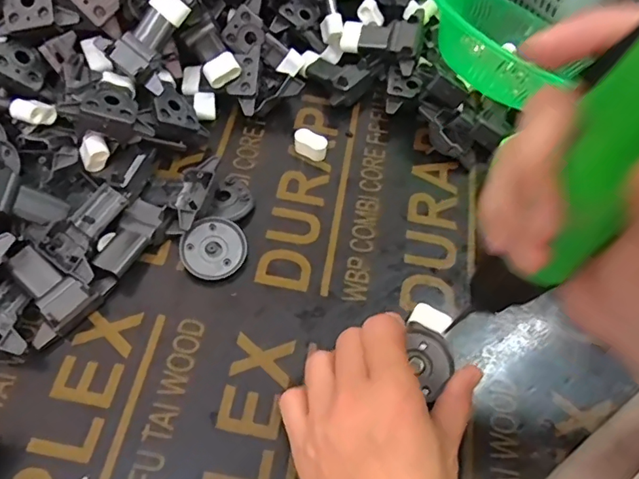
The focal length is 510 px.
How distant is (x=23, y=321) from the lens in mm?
312

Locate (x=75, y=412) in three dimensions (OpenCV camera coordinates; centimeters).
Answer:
(-14.0, 9.9, 29.1)

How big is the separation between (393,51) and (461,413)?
282mm

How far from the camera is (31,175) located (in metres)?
0.35

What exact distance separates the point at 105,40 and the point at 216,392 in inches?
10.34

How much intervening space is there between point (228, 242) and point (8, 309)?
138mm

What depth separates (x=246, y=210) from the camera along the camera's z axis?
36.5 cm

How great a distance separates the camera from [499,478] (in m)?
0.29

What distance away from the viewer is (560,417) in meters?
0.31

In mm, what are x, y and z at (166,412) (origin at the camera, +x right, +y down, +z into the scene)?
(-88, 100, 294)

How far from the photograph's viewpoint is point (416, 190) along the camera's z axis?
0.39m

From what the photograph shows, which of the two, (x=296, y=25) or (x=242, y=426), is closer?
(x=242, y=426)

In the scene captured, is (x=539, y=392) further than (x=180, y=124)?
No

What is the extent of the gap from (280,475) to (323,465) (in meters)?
0.05

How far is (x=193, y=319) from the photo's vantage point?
0.32 meters

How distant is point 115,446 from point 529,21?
46.4cm

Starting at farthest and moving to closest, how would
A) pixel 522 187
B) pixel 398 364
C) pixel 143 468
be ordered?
pixel 143 468
pixel 398 364
pixel 522 187

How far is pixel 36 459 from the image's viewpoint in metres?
0.28

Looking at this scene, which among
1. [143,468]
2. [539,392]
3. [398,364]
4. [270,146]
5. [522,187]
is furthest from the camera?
[270,146]

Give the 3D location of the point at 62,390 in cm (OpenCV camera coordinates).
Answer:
(-15.0, 8.8, 29.7)

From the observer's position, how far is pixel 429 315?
32.0 cm

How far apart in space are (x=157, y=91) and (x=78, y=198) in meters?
0.10

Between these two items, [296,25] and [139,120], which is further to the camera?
[296,25]
